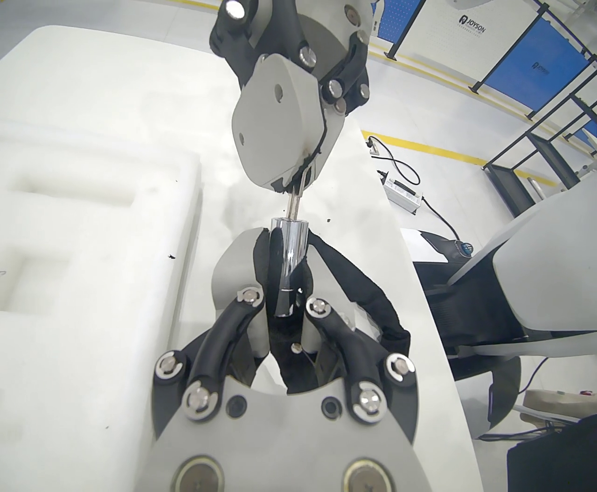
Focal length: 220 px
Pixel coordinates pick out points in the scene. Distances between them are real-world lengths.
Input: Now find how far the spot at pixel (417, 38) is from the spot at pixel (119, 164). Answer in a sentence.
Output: Measured in 3D, the distance from the spot at pixel (119, 164) to the spot at pixel (417, 38) is 3682 mm.
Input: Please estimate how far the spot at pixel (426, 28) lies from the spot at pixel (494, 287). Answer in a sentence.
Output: The actual distance between the spot at pixel (426, 28) and the spot at pixel (494, 287) is close to 3345 mm.
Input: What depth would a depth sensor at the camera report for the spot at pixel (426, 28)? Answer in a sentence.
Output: The spot at pixel (426, 28) appears at a camera distance of 2309 mm.
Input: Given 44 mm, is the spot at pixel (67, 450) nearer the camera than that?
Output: no
